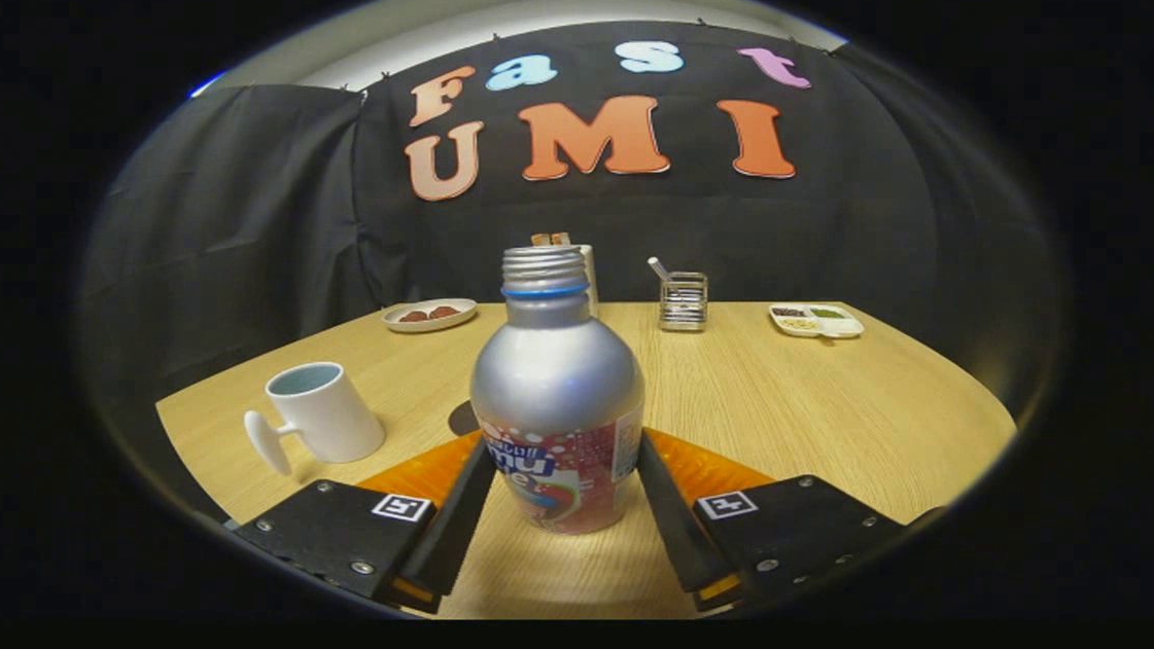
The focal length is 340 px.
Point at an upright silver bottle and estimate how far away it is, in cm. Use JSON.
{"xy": [557, 388], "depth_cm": 10.3}
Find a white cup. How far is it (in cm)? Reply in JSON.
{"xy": [320, 413], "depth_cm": 21.2}
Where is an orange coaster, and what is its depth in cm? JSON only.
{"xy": [701, 465], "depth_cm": 10.8}
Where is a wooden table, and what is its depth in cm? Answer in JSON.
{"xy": [814, 398], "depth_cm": 26.7}
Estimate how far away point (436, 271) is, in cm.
100.7
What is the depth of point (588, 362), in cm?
10.7
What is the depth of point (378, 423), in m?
0.282
